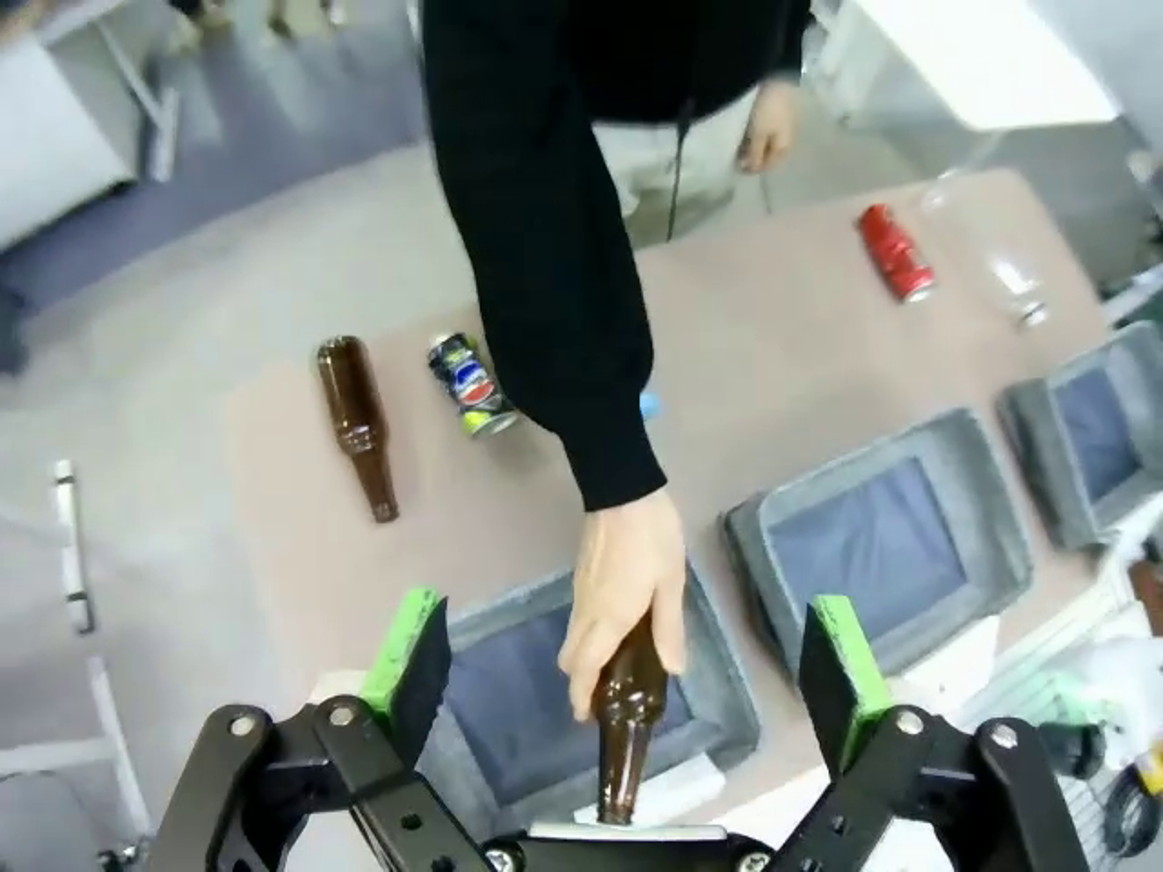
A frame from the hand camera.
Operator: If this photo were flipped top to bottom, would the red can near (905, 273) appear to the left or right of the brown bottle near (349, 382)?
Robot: right
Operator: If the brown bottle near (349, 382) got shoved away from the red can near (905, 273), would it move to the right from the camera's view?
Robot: no
